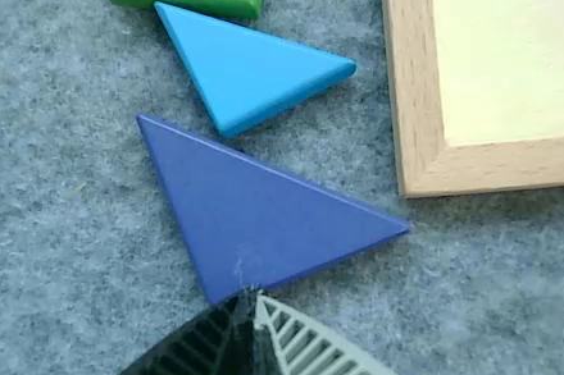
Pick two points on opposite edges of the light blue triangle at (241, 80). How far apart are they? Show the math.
Real size ≈ 2.4 cm
Edge pixels: (225, 134), (256, 31)
Apparent size = √((256 - 225)² + (134 - 31)²) = 108 px
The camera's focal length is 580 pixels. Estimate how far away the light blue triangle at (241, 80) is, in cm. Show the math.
Distance from the camera = focal length × real size / apparent size = 580 × 2.4 / 108 = 12.9 cm
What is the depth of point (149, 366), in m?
0.099
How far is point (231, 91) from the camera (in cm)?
12.7
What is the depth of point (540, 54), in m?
0.129
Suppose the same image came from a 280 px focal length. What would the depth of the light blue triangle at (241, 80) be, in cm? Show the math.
Distance from the camera = focal length × real size / apparent size = 280 × 2.4 / 108 = 6.2 cm
